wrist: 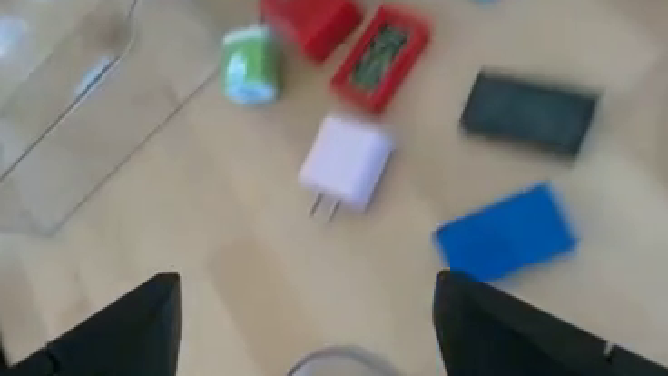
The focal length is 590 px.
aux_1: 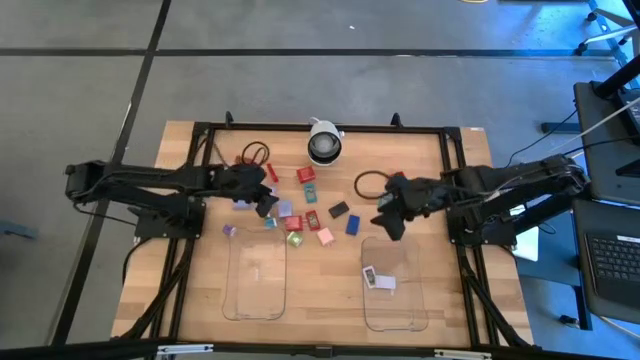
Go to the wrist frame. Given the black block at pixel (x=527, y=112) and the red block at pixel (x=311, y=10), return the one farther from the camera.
Of the two, the black block at pixel (x=527, y=112) and the red block at pixel (x=311, y=10), the farther is the red block.
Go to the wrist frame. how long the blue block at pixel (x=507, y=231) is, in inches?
In the real world, the longest dimension of the blue block at pixel (x=507, y=231) is about 2.4 in.
